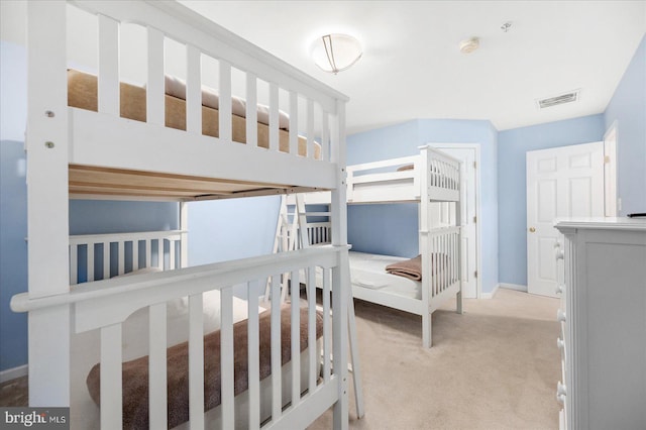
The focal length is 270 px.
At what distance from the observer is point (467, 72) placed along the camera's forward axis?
7.63 ft

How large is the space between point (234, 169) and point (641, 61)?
2932 mm

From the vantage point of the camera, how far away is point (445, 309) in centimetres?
298

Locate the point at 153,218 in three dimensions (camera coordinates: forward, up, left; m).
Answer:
(2.46, -0.03, 1.55)

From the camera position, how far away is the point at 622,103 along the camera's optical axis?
2408 millimetres

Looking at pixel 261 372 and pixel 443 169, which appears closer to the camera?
pixel 261 372

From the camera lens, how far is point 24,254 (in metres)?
1.87

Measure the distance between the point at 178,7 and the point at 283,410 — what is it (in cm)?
137

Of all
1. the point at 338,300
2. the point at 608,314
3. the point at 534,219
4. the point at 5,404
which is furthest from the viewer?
the point at 534,219

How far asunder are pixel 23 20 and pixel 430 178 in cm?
301

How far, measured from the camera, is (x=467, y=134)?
137 inches

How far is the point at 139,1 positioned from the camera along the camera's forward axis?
651 mm

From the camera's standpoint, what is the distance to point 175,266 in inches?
99.9

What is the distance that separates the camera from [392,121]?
3.56m

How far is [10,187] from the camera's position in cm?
182

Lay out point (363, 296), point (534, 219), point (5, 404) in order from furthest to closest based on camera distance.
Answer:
point (534, 219) > point (363, 296) > point (5, 404)

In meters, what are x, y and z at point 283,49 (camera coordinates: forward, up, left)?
(2.02, 1.24, 0.30)

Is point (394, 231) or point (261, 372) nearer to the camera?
point (261, 372)

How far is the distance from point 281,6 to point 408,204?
2.66 metres

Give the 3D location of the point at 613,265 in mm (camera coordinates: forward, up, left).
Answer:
(855, -162, -923)

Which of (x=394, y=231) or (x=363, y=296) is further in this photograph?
(x=394, y=231)

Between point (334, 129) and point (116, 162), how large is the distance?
89 cm

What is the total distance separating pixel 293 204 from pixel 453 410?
261 cm
